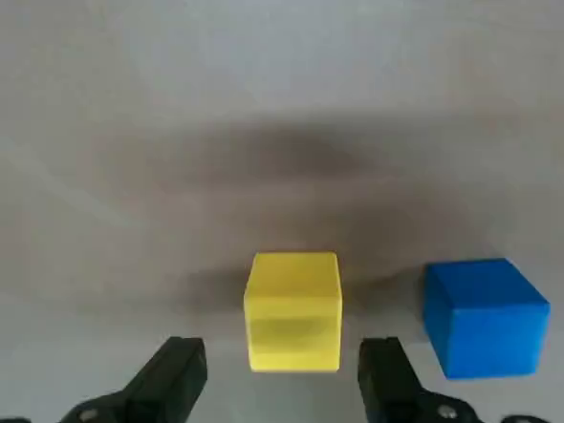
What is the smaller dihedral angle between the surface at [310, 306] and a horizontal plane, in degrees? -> 4
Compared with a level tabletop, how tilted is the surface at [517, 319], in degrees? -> 2
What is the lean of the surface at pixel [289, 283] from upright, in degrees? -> 1
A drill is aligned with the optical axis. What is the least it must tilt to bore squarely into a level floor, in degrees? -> 22
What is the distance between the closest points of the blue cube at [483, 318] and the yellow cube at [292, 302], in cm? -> 5.5
